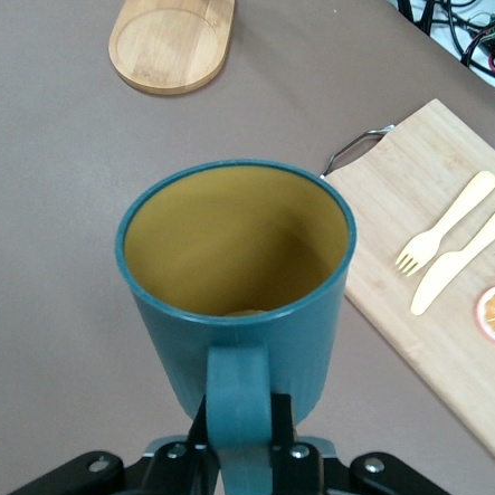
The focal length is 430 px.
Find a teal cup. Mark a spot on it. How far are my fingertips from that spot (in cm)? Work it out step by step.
Where the fingertips would meet: pixel (246, 436), depth ≈ 16.4 cm
Teal cup: pixel (234, 250), depth ≈ 20.8 cm
Forward = object depth − fingertip depth = 20.8 − 16.4 = 4.4 cm
Right of the fingertips ≈ -0.9 cm
Down from the fingertips ≈ -7.3 cm
Straight-line distance = √(forward² + right² + down²) = √(4.4² + (-0.9)² + (-7.3)²) = 8.6 cm
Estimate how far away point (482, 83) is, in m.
0.527
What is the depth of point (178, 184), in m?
0.173
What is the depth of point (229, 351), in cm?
12.9
